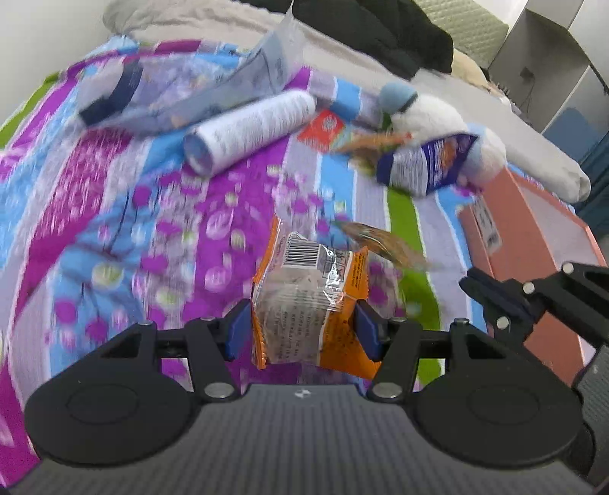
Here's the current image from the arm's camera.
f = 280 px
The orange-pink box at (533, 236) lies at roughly 9.9 inches from the camera.
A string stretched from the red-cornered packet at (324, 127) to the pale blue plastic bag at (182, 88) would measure 8.7 inches.
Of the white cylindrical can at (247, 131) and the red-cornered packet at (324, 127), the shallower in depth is the white cylindrical can.
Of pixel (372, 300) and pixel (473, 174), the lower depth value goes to pixel (372, 300).
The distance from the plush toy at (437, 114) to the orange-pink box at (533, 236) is 9.6 inches.
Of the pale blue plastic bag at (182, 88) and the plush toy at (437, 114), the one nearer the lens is the pale blue plastic bag.
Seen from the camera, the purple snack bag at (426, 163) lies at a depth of 14.4 inches.
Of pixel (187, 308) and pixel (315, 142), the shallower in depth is pixel (187, 308).
